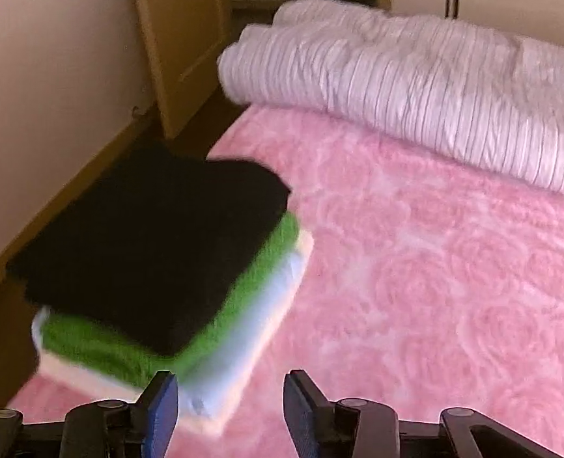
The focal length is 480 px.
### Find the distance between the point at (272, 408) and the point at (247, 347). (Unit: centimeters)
8 centimeters

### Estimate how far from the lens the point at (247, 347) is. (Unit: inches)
19 inches

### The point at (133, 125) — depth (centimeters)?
180 centimeters

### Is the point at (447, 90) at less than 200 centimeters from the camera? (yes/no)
yes

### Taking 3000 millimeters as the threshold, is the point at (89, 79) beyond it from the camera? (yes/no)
no

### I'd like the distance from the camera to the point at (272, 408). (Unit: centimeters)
49 centimeters

